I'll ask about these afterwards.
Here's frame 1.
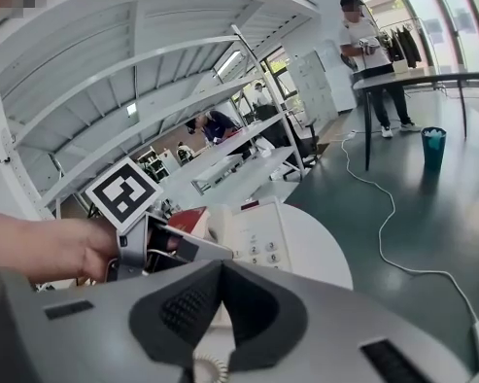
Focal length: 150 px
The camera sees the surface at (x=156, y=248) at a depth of 14.6 cm.
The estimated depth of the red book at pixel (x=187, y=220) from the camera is 39.4 cm.
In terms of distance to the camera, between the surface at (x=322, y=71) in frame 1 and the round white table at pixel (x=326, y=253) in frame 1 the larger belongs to the surface at (x=322, y=71) in frame 1.
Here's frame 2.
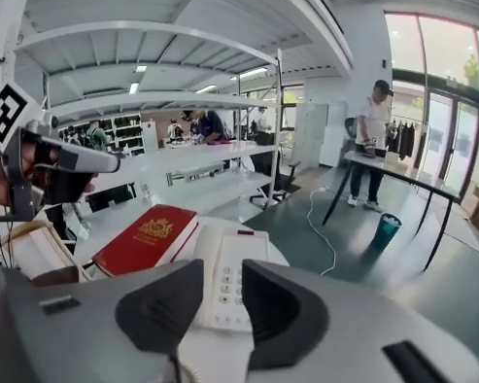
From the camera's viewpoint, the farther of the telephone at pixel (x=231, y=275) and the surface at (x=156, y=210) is the surface at (x=156, y=210).
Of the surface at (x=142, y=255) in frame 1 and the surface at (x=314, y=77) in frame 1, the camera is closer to the surface at (x=142, y=255) in frame 1.
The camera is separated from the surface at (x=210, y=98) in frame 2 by 84.4 cm.
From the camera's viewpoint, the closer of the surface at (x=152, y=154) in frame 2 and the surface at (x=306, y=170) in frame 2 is the surface at (x=152, y=154) in frame 2.
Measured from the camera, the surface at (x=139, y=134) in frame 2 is 447.3 cm away.
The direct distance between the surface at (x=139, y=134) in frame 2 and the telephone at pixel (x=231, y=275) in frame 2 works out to 604.4 cm.
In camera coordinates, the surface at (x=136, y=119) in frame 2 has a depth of 420.6 cm.
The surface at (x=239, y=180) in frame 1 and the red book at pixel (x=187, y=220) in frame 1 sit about 107.3 cm from each other.
